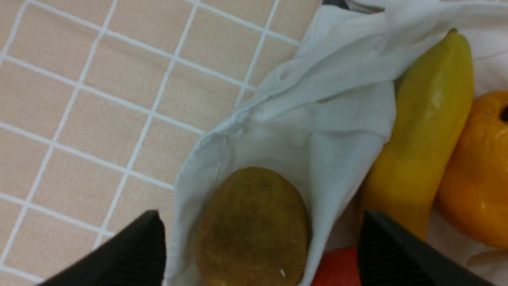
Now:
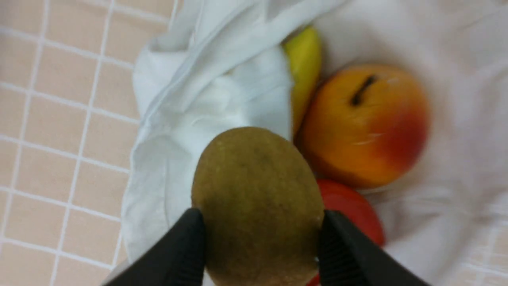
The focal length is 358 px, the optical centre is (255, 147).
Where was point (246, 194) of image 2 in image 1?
moved
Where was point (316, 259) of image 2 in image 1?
on the gripper
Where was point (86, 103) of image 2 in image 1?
[50, 134]
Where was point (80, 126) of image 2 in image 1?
[36, 163]
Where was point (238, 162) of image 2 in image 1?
moved
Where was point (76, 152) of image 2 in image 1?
[25, 197]
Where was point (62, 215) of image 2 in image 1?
out of view
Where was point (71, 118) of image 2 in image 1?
[25, 152]
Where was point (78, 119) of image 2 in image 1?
[35, 154]
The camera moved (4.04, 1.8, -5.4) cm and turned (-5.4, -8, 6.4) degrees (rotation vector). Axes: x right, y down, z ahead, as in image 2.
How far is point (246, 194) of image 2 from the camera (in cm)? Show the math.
Same point in image 1: it moved, so can't triangulate
Depth by eye: about 10.7 cm
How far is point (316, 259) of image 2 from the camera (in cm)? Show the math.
Same point in image 1: it moves with the camera, so can't triangulate
Depth by eye: about 11.5 cm
